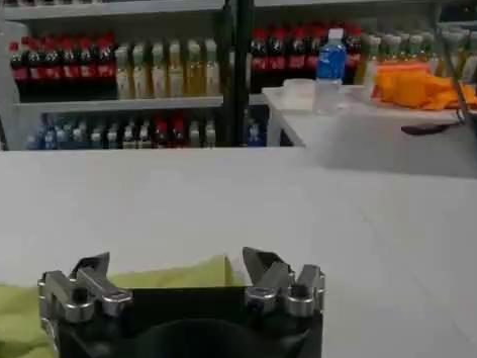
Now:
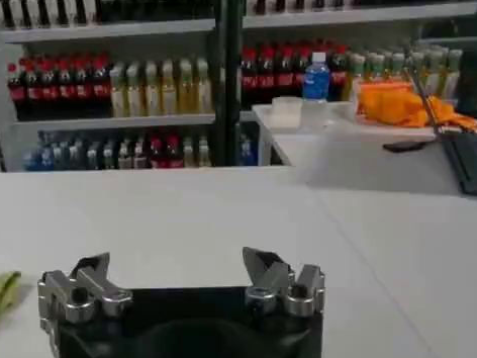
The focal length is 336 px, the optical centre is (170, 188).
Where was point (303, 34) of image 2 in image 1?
[316, 15]
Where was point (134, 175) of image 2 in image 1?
[140, 155]
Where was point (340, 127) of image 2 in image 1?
[355, 110]
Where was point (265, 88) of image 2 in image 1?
[275, 70]
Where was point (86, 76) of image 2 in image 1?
[90, 56]
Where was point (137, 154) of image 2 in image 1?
[143, 137]
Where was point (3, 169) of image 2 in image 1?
[5, 149]
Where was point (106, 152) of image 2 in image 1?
[110, 135]
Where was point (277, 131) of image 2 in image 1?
[289, 114]
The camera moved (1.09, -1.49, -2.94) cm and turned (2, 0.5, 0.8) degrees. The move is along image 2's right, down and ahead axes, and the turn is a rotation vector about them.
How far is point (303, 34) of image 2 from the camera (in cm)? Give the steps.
In image 1: (316, 15)
Lens distortion: small
Without the rotation = (316, 15) rotated by (-2, -0.5, -0.8) degrees = (308, 28)
Shift in y = 28 - 34 = -6 px, too small to triangulate
Estimated depth ~ 151.3 cm
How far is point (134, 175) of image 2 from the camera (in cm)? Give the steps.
In image 1: (140, 155)
Lens distortion: small
Without the rotation = (140, 155) rotated by (-2, -0.5, -0.8) degrees = (137, 167)
Shift in y = 167 - 175 = -8 px, too small to triangulate
Estimated depth ~ 72.2 cm
